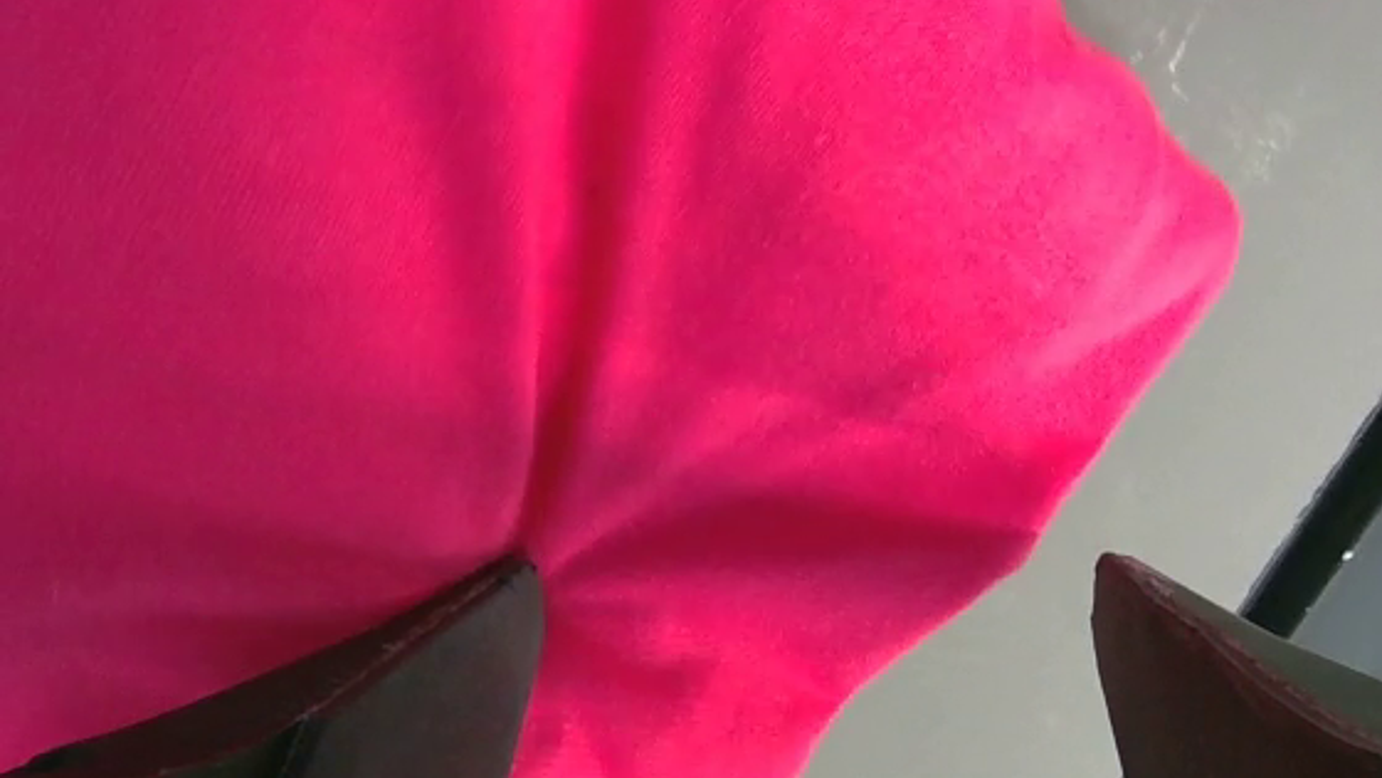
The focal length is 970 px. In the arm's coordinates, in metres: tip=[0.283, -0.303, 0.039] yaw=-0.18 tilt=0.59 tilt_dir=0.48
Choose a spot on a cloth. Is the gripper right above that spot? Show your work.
Cloth: pixel (694, 235)
Where the gripper would land: (768, 535)
Offset right in the image ~ -0.007 m
Offset up in the image ~ 0.051 m
Image right, in the arm's axes = (cos(yaw), sin(yaw)) = (cos(-0.18), sin(-0.18)) = (0.984, -0.179)
Image up, in the arm's axes = (-sin(yaw), cos(yaw)) = (0.179, 0.984)
Move = offset right * image right + offset up * image up = -0.007 * (0.984, -0.179) + 0.051 * (0.179, 0.984) = (0.002, 0.051) m
New position = tip + move = (0.283, -0.303) + (0.002, 0.051) = (0.285, -0.252) m
Length of the move = sqrt(0.002**2 + 0.051**2) = 0.051 m
Lined up (within 0.02 m)? 0.051 >= 0.02, so no
